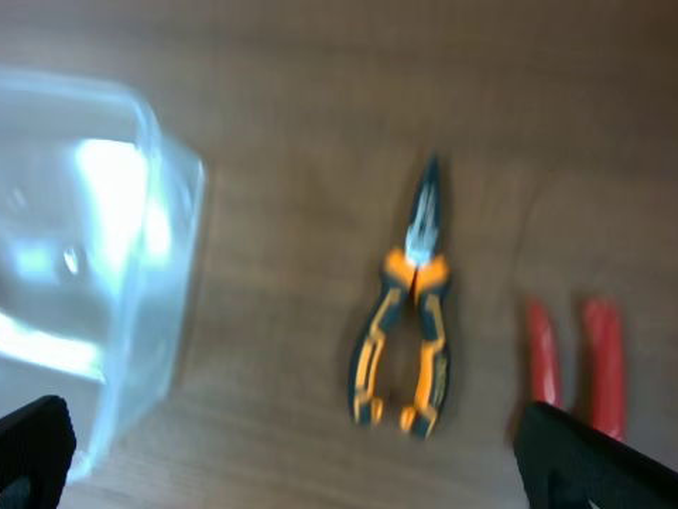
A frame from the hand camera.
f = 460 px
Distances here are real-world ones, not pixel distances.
From the point at (6, 219) to the point at (266, 132) it is 210 mm.
The point at (126, 86) and the point at (57, 275) are 147 mm apart.
The point at (57, 275) is at a depth of 317 mm.
Judging by eye, the point at (126, 86) is 320 mm from the camera.
Between the point at (665, 269) and the point at (471, 21), the distance is 194 mm.
The distance from the camera to the point at (266, 132) comes out to 312 mm.
In this image, the depth of the point at (471, 21) is roughly 305 mm.
Seen from the camera, the point at (315, 75) lies at a depth of 311 mm.
